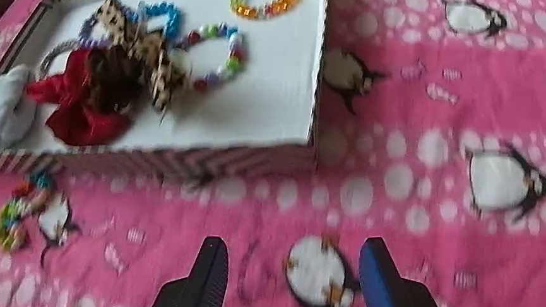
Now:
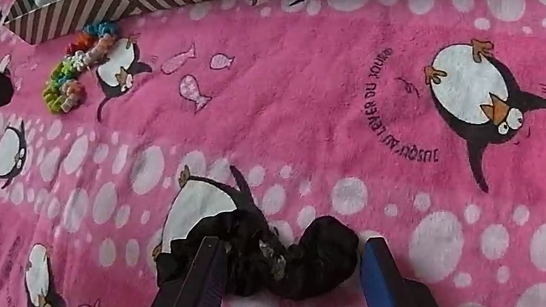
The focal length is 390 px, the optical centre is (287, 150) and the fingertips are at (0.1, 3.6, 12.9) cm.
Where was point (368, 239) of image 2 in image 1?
out of view
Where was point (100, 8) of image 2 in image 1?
[38, 165]
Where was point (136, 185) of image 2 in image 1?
out of view
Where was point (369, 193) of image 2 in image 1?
out of view
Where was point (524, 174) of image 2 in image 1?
out of view
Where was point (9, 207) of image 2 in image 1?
out of view
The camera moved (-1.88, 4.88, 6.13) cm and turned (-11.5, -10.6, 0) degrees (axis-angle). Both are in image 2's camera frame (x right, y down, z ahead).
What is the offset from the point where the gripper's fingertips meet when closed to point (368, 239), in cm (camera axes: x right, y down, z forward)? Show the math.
In image 1: out of view, so can't triangulate
Depth by eye ≈ 12.1 cm
Right of the camera ≈ 2.6 cm
Down from the camera ≈ 2.9 cm
From the fingertips = (right, down, depth) − fingertips = (2.6, 2.9, 12.1) − (0.1, 3.6, 12.9) = (2.5, -0.7, -0.8) cm
Is that point where the fingertips would close? maybe
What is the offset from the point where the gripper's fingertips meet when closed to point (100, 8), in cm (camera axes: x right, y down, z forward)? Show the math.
In image 1: (38, 165)
Lens distortion: too large to triangulate
Depth by eye ≈ 21.7 cm
Right of the camera ≈ -12.0 cm
Down from the camera ≈ -9.1 cm
From the fingertips = (right, down, depth) − fingertips = (-12.0, -9.1, 21.7) − (0.1, 3.6, 12.9) = (-12.1, -12.7, 8.8) cm
Is that point where the fingertips would close? no
